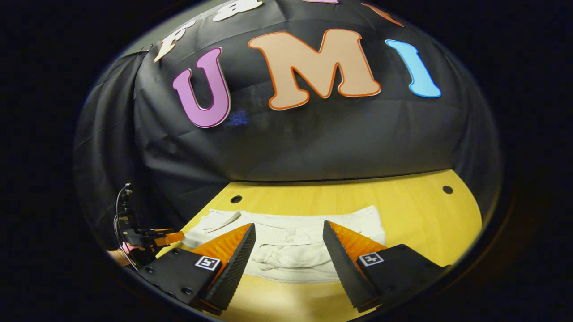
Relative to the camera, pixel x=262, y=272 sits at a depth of 25 cm.
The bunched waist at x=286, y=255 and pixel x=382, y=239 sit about 25 cm from each other.
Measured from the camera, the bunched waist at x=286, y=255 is 28 cm away.
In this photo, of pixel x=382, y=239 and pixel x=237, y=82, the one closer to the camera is pixel x=382, y=239.
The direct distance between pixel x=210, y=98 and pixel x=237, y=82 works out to 12 cm.
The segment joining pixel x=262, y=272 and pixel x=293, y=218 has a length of 21 cm.
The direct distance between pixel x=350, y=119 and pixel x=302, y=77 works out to 20 cm.
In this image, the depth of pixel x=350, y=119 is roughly 38 cm.
